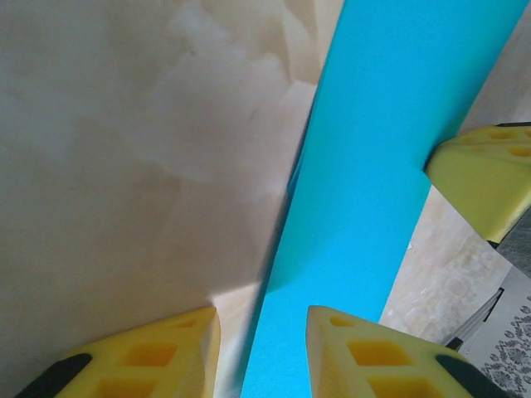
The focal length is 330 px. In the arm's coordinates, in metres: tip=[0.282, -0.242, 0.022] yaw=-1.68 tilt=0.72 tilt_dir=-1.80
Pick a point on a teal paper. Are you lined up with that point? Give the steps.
Teal paper: at (410, 62)
Spot straight below the gripper: (244, 303)
Offset right in the picture ≈ 0.064 m
Offset up in the picture ≈ 0.063 m
Picture right, in the arm's axes = (cos(yaw), sin(yaw)) = (cos(-1.68), sin(-1.68)) = (-0.109, -0.994)
Picture up, in the arm's axes = (-sin(yaw), cos(yaw)) = (0.994, -0.109)
Move = offset right × picture right + offset up × picture up = 0.064 × (-0.109, -0.994) + 0.063 × (0.994, -0.109) = (0.056, -0.070) m
Goal = tip + move = (0.282, -0.242) + (0.056, -0.070) = (0.338, -0.312) m
Distance to move = √(0.056² + (-0.070)²) = 0.090 m
Lined up (within 0.02 m)? 0.090 ≥ 0.02, so no
